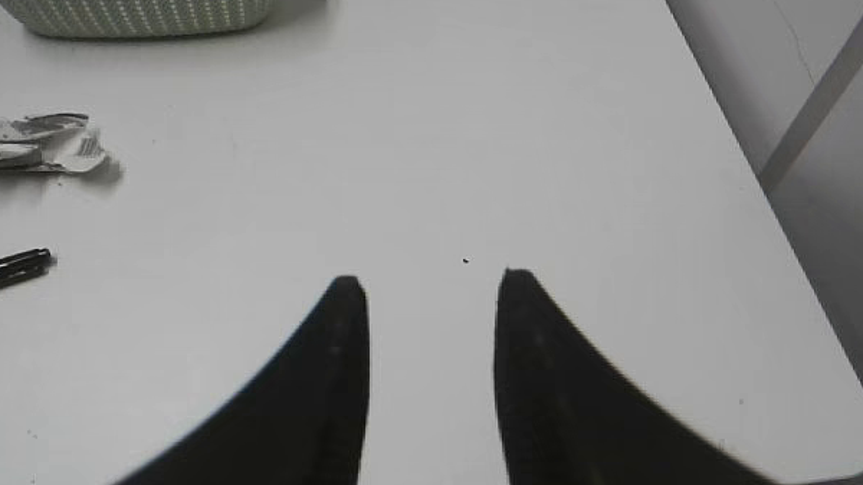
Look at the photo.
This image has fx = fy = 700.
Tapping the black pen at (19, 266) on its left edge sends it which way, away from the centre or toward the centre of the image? toward the centre
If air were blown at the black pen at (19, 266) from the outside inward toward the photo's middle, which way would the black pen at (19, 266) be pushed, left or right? right
